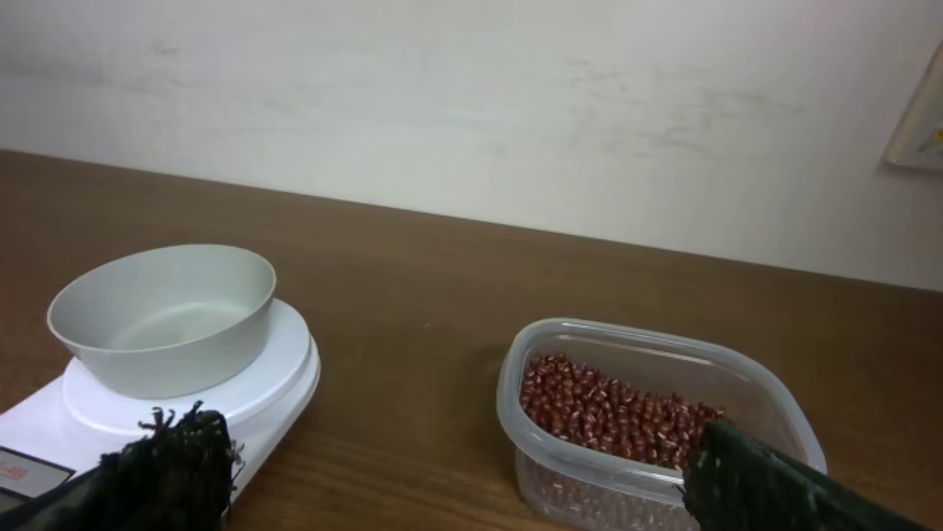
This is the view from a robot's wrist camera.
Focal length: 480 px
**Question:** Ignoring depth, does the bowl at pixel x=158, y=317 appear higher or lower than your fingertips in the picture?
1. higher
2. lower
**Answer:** 1

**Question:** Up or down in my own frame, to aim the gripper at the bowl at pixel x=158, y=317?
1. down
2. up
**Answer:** 1

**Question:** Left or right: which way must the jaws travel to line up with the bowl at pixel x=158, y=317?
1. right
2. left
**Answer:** 2

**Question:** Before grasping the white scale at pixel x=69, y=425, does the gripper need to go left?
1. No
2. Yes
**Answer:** 2

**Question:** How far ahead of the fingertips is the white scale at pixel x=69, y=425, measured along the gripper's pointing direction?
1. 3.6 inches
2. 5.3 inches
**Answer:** 2

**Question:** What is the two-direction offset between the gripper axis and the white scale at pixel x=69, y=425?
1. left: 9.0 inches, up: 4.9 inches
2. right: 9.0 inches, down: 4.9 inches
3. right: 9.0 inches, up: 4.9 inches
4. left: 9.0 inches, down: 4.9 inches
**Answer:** 4

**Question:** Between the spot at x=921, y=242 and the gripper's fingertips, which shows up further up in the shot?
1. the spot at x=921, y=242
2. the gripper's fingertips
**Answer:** 1

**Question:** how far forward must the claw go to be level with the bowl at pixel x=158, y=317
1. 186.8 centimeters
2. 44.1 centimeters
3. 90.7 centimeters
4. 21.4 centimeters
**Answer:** 4

